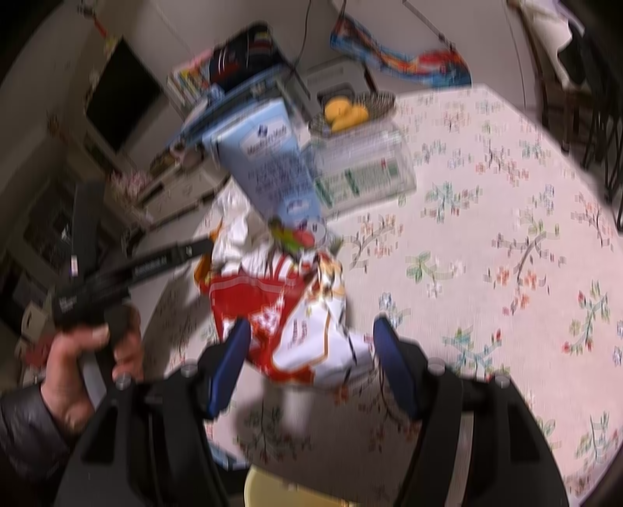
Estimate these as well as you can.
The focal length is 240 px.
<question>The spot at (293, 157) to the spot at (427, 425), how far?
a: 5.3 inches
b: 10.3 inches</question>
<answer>a: 5.3 inches</answer>
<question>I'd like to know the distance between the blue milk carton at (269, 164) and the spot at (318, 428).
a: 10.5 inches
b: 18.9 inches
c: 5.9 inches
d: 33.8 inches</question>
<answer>c: 5.9 inches</answer>
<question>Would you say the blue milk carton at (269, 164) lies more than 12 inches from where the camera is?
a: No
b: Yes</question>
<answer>a: No</answer>
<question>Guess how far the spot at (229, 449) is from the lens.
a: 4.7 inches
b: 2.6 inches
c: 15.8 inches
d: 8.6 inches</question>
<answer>a: 4.7 inches</answer>
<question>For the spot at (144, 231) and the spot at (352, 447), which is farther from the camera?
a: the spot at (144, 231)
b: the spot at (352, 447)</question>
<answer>a: the spot at (144, 231)</answer>
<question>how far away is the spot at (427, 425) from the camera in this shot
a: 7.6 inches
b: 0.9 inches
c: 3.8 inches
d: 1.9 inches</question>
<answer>d: 1.9 inches</answer>
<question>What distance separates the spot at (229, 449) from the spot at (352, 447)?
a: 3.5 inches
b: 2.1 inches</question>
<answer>a: 3.5 inches</answer>
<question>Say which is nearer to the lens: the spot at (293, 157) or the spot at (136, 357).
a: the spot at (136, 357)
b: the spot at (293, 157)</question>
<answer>b: the spot at (293, 157)</answer>
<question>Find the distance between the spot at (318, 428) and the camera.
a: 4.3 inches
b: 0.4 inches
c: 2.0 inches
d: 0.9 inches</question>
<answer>a: 4.3 inches</answer>
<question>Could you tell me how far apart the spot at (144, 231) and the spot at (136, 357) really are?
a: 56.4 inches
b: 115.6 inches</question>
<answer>b: 115.6 inches</answer>
